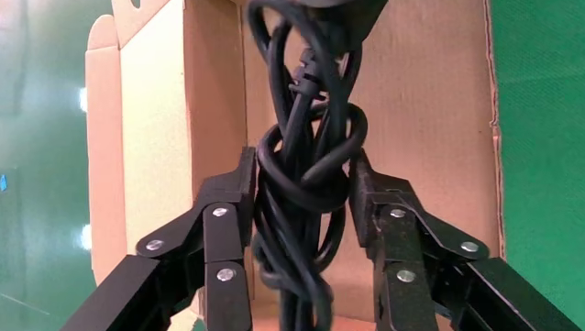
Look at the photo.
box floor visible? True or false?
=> True
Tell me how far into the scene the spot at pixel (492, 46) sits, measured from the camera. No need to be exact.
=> About 23cm
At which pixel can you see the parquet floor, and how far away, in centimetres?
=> Not in the image
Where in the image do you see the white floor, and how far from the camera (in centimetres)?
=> White floor not visible
